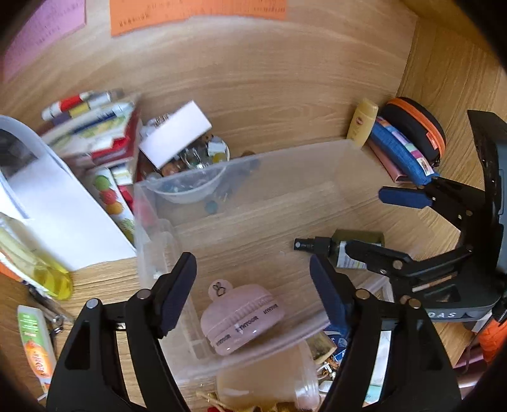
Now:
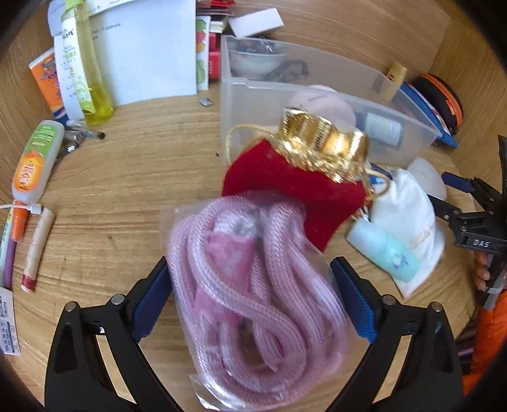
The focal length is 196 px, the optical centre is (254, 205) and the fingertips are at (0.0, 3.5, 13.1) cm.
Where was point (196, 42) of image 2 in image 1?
[108, 205]
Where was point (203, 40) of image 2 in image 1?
[116, 199]
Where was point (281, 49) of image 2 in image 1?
[218, 156]
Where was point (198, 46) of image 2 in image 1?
[114, 207]
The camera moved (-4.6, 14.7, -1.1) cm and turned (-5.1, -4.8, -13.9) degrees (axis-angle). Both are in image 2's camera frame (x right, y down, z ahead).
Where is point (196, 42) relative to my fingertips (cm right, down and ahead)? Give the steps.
Same point in image 1: (108, 205)
Lens distortion: too large to triangulate
Depth ≈ 16.5 cm
Right of the camera ≈ -6.9 cm
Down from the camera ≈ -19.5 cm
From the fingertips = (right, down, depth) − fingertips = (-6.9, -19.5, 16.5) − (0.0, 3.5, 13.1) = (-6.9, -23.0, 3.4) cm
Would closing now pinch that exact spot? no
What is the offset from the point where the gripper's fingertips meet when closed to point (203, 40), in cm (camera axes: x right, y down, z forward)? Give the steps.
Same point in image 1: (116, 199)
Lens distortion: too large to triangulate
Depth ≈ 16.6 cm
Right of the camera ≈ -6.0 cm
Down from the camera ≈ -19.8 cm
From the fingertips = (right, down, depth) − fingertips = (-6.0, -19.8, 16.6) − (0.0, 3.5, 13.1) = (-6.0, -23.3, 3.5) cm
Would closing now pinch that exact spot? no
